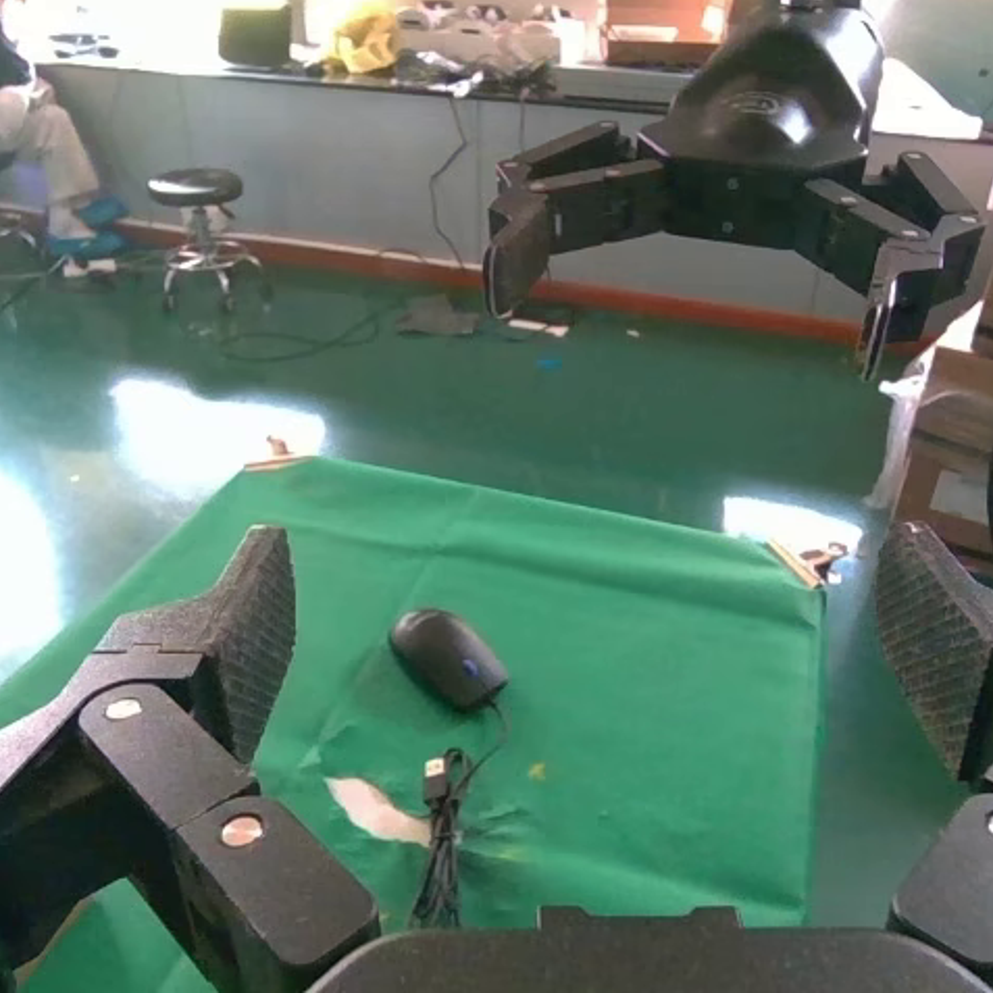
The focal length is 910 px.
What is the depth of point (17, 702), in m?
0.641
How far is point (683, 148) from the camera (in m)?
0.296
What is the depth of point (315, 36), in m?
2.818
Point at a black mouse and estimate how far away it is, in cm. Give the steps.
Pixel: (448, 656)
Edge pixels: (402, 615), (491, 703)
Span in the image = √((491 - 402)² + (703 - 615)²) = 125 px
Real span ≈ 9.6 cm
Depth = focal length × real span / span in the image = 910 × 9.6 / 125 = 69.9 cm
